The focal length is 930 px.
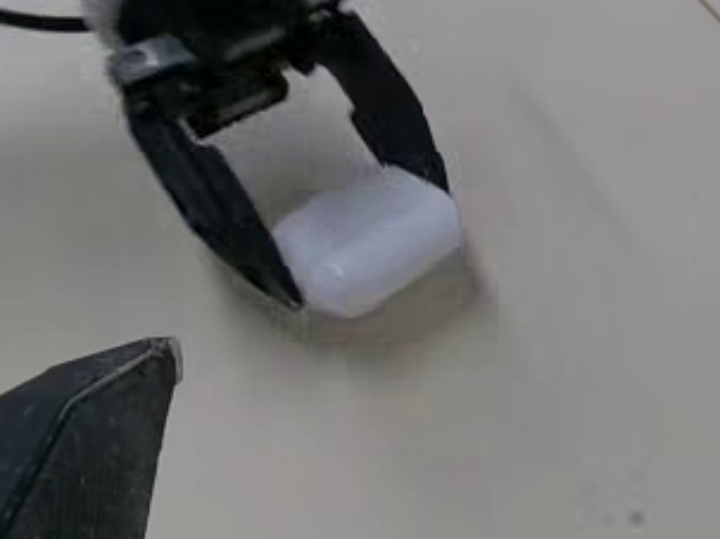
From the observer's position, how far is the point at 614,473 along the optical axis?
241mm

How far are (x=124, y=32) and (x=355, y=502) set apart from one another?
0.513 feet

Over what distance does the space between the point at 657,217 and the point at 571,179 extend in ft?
0.121

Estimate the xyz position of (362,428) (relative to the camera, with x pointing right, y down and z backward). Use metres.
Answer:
(0.001, 0.045, -0.263)

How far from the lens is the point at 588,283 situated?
0.297 m

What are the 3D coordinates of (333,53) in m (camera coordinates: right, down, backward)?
(-0.008, -0.072, -0.313)

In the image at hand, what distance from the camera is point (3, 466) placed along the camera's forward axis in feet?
0.232

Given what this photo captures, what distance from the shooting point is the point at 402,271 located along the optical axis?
11.23 inches

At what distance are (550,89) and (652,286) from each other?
13.2cm

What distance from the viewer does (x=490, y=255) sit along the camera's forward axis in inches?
12.34

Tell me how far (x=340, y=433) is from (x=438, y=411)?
2.8 cm

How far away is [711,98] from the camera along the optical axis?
1.234 feet

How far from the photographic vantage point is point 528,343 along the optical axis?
281mm

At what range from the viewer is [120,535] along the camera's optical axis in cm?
8.5

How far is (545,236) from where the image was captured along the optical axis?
31.7 cm

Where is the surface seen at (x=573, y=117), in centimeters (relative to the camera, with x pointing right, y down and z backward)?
(8.8, -6.2, -37.5)
